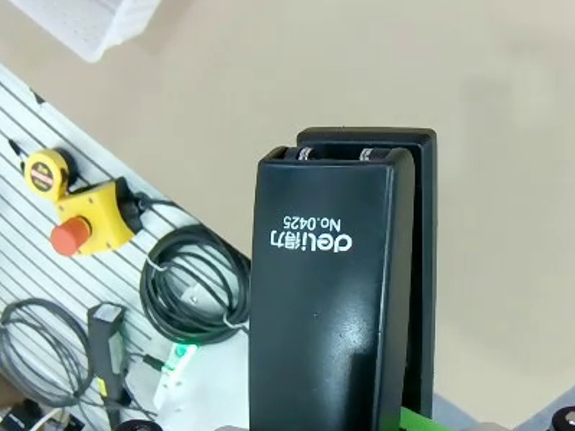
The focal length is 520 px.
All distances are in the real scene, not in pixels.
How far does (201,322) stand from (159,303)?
5.8 centimetres

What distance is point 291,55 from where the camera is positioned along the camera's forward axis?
380mm

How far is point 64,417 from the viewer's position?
2.764 feet

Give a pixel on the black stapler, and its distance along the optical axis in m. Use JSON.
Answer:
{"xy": [340, 346], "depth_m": 0.086}

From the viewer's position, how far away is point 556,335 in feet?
1.366

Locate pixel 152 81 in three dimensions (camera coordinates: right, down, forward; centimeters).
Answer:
(-11.3, -11.1, 41.6)

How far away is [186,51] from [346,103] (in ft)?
0.439

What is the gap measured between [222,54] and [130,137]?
114 mm

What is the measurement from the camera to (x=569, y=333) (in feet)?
1.354

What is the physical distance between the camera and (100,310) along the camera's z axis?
68.2cm

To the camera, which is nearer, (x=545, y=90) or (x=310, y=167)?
(x=310, y=167)

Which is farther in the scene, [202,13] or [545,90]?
[202,13]

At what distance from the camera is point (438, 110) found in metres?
0.368

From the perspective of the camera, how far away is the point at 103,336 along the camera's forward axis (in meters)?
0.681

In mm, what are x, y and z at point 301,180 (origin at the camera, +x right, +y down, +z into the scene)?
(2, -6, 89)

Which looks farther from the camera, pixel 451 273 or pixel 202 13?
pixel 451 273

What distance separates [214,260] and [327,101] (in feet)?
0.954

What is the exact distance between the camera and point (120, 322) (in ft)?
2.244
